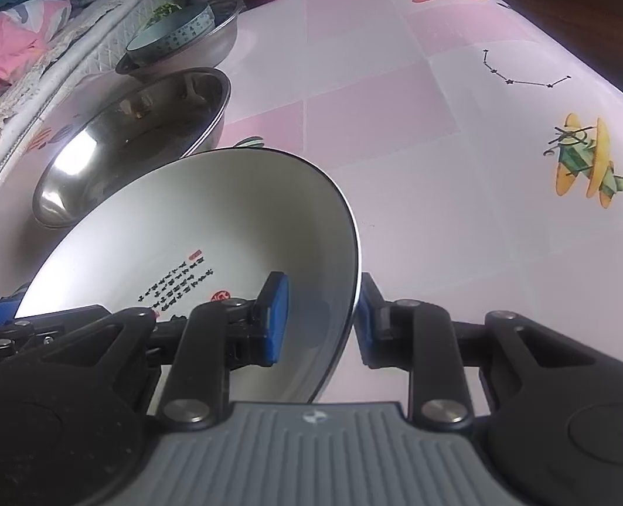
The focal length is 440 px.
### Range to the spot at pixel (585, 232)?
About 7.1 inches

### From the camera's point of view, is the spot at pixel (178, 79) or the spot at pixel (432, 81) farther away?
The spot at pixel (178, 79)

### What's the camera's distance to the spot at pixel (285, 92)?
About 14.1 inches

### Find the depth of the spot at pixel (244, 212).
About 7.8 inches

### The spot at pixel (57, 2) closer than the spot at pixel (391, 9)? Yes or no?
No

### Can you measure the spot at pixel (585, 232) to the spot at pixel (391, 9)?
About 13.0 inches

